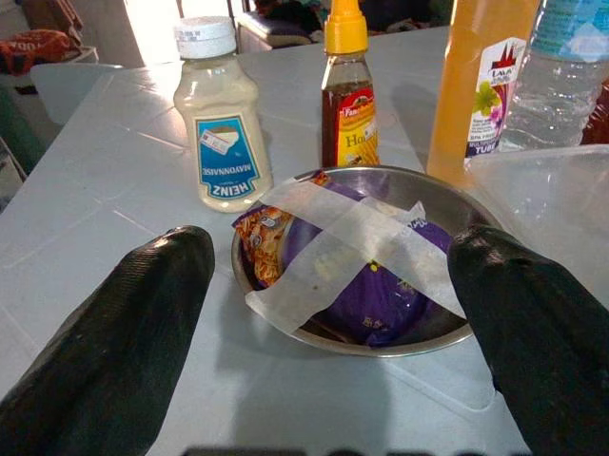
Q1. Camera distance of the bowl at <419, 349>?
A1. 17.8cm

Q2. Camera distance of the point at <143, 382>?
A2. 6.5cm

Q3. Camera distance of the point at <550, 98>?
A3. 32.0cm

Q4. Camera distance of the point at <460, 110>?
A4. 29.5cm

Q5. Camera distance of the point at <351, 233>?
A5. 23.6cm

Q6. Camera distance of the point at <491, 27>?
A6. 25.3cm

